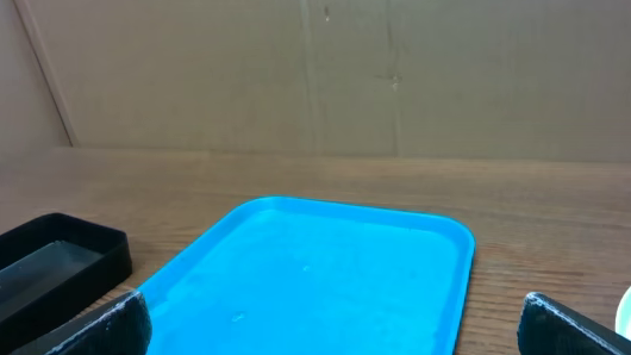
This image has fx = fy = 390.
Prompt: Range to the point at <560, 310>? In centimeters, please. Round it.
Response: 8 cm.

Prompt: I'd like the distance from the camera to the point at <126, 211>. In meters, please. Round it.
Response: 0.60 m.

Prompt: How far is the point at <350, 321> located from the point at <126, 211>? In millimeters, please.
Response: 421 mm.

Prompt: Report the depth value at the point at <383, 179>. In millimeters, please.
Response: 572 mm.

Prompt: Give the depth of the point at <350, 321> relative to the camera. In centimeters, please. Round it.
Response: 33 cm.

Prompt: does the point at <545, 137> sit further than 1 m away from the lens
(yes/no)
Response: No.

